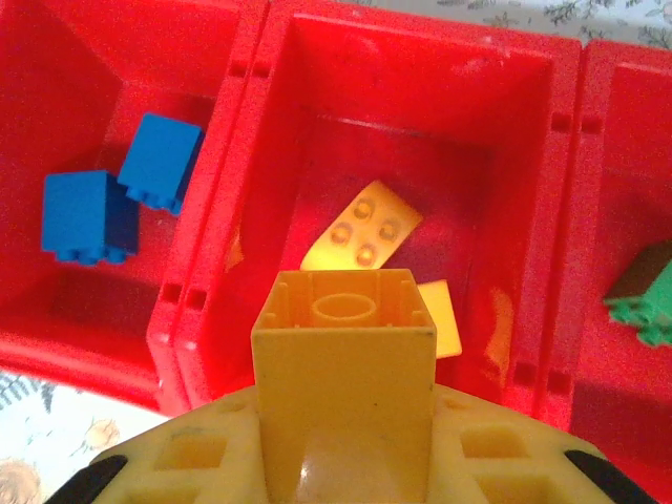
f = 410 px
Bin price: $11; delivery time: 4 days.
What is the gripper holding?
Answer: The gripper is holding a yellow toy block.
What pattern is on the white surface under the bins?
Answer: Leaf and flower print
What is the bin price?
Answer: The bin price is $11.
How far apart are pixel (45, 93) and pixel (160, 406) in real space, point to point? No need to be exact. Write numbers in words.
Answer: One hundred fifty-eight millimetres
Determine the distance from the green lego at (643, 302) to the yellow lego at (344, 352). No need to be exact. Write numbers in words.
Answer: One hundred seventy millimetres
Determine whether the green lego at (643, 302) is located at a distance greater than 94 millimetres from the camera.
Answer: Yes
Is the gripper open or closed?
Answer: The gripper is closed around a block.
